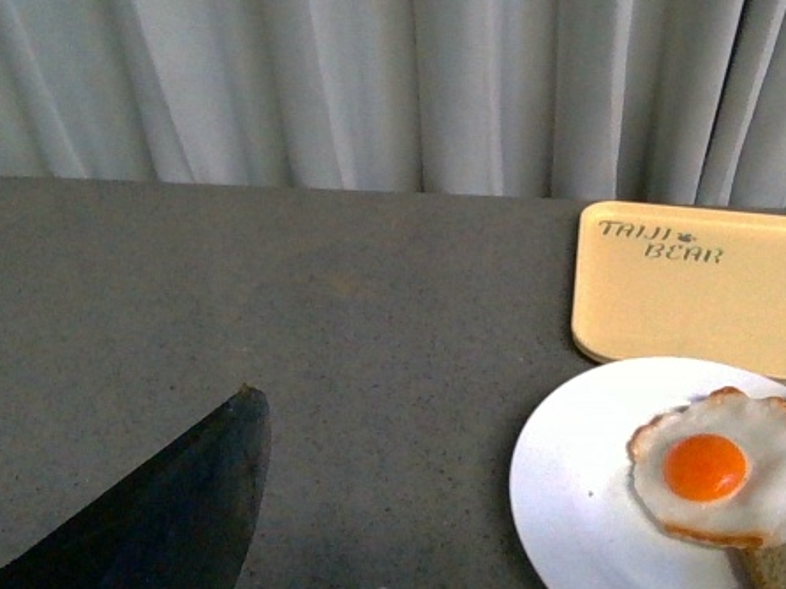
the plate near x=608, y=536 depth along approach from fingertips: 6.6 inches
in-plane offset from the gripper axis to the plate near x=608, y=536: right: 2.2 inches, down: 9.2 inches
